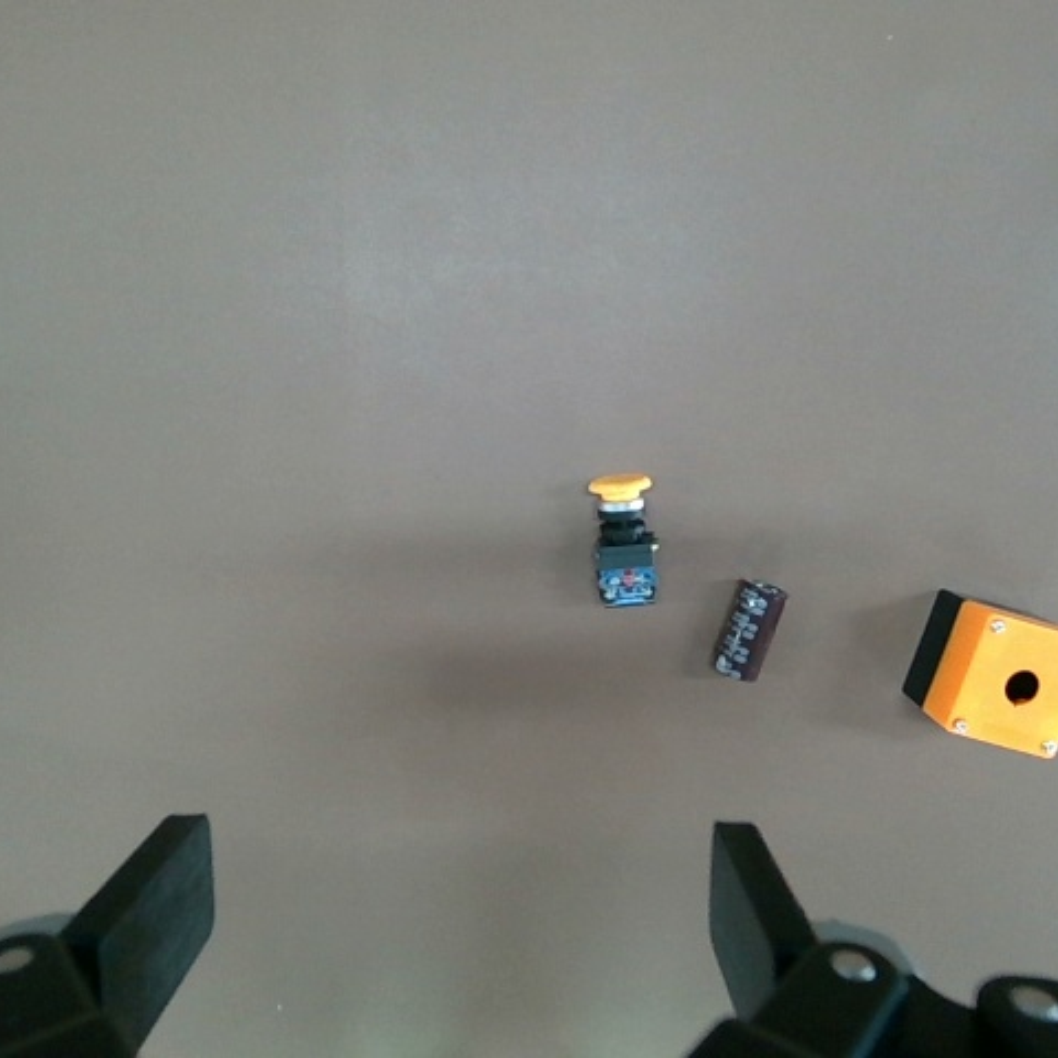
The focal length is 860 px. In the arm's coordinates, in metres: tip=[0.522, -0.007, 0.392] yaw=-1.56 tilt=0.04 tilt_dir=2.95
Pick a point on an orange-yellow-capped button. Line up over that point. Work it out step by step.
Orange-yellow-capped button: at (624, 541)
Where the gripper would land: (507, 533)
Error right in the image: about 0.073 m
Error up in the image: about -0.002 m
Image right, in the arm's axes = (cos(yaw), sin(yaw)) = (cos(-1.56), sin(-1.56)) = (0.011, -1.000)
Image up, in the arm's axes = (-sin(yaw), cos(yaw)) = (1.000, 0.011)
Move = error right * image right + error up * image up = 0.073 * (0.011, -1.000) + (-0.002) * (1.000, 0.011) = (-0.001, -0.073) m
Goal = tip + move = (0.522, -0.007) + (-0.001, -0.073) = (0.521, -0.080) m
Distance to move = sqrt((-0.001)^2 + (-0.073)^2) = 0.073 m
Lined up before moving (within 0.02 m)? 0.073 >= 0.02, so no
